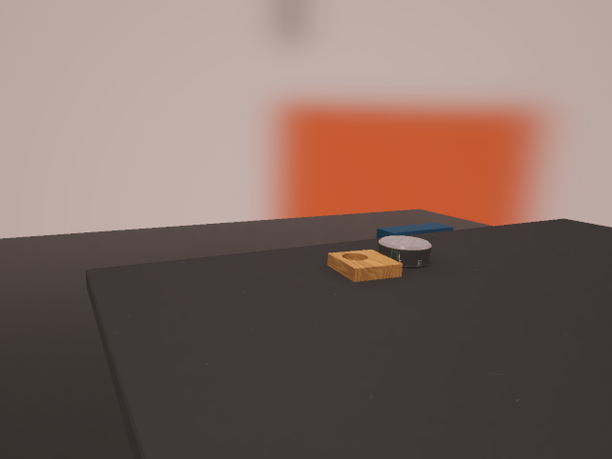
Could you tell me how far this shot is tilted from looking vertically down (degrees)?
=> 78
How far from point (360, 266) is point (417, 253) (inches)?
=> 4
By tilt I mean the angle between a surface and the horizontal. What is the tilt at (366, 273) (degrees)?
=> 89
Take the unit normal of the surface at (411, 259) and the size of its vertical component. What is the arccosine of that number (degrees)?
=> 90
